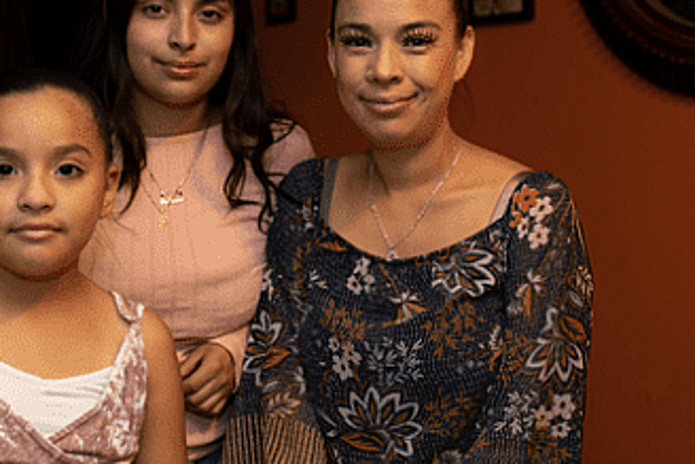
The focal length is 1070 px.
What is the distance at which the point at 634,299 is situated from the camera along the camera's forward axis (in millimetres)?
2958

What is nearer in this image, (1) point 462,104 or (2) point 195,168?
(2) point 195,168

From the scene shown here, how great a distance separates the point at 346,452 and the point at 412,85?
0.51 m

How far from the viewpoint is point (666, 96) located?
2.83m

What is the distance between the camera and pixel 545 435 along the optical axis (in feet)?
4.50

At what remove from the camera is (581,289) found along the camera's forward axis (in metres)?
1.43

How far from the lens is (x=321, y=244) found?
1534 millimetres

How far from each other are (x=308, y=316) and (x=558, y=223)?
377 millimetres

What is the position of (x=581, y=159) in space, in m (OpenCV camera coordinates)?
(0.67, -0.21, 3.06)

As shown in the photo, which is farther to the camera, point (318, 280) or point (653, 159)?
point (653, 159)

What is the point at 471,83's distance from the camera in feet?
10.9

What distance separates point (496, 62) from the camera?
3.28 meters

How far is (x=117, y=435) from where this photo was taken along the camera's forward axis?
1.27 metres

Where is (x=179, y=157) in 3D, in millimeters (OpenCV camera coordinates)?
(-266, -117, 1674)

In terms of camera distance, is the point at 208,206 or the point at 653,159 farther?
the point at 653,159

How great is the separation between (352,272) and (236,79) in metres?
0.42

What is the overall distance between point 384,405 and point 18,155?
580mm

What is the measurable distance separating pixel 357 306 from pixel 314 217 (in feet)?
0.52

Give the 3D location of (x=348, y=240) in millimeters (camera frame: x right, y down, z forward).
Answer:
(1, 11, 1510)

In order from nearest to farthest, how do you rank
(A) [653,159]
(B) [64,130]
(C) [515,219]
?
(B) [64,130], (C) [515,219], (A) [653,159]

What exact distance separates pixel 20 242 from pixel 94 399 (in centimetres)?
21

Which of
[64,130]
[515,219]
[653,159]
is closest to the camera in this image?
[64,130]

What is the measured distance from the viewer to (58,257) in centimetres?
121
